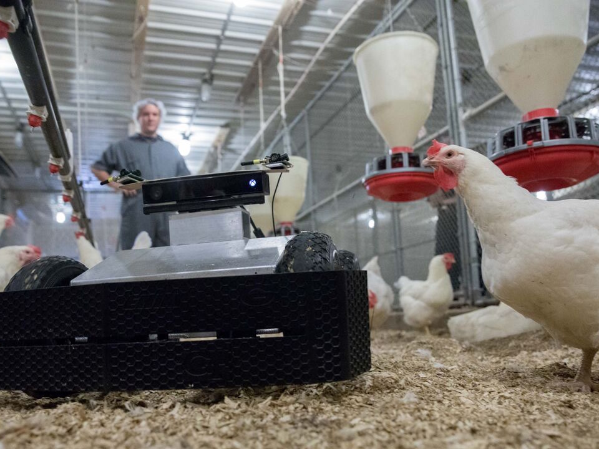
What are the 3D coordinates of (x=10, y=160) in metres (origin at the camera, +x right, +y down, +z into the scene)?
(-5.73, -1.27, 10.10)

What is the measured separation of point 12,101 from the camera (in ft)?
23.9

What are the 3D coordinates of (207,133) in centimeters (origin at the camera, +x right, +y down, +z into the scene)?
(-156, -155, 868)

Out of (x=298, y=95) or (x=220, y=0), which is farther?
(x=298, y=95)

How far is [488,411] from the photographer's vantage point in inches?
47.9

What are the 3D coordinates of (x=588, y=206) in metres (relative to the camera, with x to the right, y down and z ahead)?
(0.89, -0.06, 1.59)

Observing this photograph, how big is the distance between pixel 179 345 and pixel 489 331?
231 centimetres

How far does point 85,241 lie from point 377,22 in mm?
3675

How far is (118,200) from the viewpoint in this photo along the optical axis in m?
12.0

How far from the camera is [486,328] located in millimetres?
3066

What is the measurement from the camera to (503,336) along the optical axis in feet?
9.91

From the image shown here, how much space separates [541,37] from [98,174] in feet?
9.27

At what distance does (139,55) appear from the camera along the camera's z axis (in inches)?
227

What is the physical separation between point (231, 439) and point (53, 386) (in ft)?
1.90

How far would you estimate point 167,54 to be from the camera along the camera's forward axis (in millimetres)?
6098

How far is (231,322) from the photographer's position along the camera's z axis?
1244 millimetres

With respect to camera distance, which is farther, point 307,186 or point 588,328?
point 307,186

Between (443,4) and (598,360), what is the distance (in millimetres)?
2890

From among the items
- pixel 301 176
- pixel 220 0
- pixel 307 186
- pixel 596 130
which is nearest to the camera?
pixel 596 130

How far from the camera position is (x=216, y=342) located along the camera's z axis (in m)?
1.25

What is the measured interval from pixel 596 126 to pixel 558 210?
66 cm

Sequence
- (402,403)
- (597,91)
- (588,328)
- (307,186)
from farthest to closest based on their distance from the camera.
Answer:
(307,186), (597,91), (588,328), (402,403)

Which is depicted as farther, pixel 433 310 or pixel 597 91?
pixel 433 310
